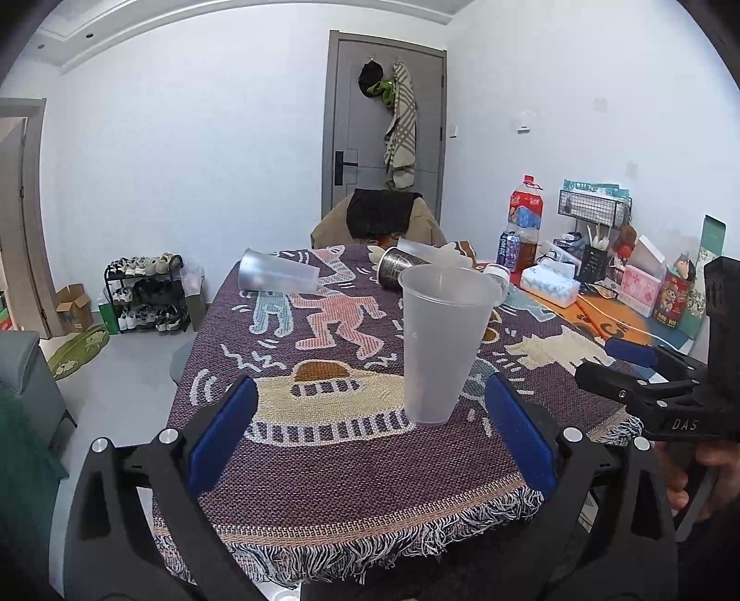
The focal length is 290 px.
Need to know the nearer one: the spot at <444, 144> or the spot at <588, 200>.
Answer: the spot at <588, 200>
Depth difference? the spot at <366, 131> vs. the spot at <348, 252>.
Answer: 0.99 m
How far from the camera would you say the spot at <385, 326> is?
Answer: 0.46 m
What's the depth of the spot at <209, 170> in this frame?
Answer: 1.55 m
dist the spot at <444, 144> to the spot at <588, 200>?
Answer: 1.44 m
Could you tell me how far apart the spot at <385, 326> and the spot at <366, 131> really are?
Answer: 1.74 m
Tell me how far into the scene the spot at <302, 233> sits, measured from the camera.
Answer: 1.92 m
